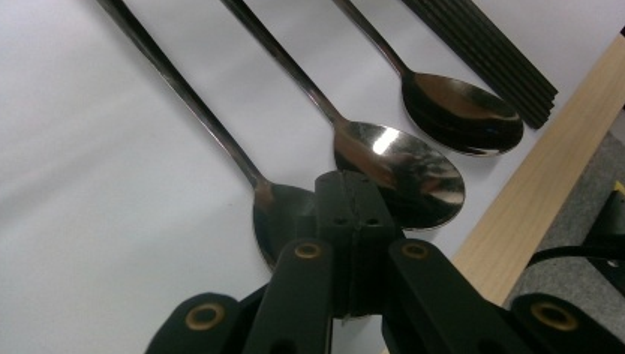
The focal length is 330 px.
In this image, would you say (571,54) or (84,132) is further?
(571,54)

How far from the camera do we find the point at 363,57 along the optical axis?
14.3cm

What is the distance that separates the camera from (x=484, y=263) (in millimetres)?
144

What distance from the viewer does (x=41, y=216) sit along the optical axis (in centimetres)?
9.4

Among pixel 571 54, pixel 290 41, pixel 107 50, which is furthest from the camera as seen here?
pixel 571 54

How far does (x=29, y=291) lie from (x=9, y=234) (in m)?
0.017

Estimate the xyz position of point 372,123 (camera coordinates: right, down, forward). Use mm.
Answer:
(23, -21, 126)

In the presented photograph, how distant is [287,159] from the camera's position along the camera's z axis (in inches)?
4.68

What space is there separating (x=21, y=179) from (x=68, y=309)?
0.042 m

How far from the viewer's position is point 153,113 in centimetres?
11.2

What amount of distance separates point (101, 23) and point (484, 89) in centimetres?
16.4

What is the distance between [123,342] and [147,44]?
100 millimetres

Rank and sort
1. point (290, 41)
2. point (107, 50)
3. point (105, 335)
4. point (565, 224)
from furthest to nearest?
point (565, 224), point (290, 41), point (107, 50), point (105, 335)

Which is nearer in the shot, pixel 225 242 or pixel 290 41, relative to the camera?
pixel 225 242

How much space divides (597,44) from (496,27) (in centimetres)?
7.0

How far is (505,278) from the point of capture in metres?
0.144

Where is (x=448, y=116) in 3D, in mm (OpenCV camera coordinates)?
(55, -24, 130)

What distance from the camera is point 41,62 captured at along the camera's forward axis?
10.8cm

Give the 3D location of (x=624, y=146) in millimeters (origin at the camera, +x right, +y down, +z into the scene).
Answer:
(1165, -115, 1217)

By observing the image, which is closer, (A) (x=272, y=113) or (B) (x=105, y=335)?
(B) (x=105, y=335)

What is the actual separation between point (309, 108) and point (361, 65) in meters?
0.034

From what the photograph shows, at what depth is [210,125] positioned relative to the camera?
115 mm

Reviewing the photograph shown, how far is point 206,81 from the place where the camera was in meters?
0.121
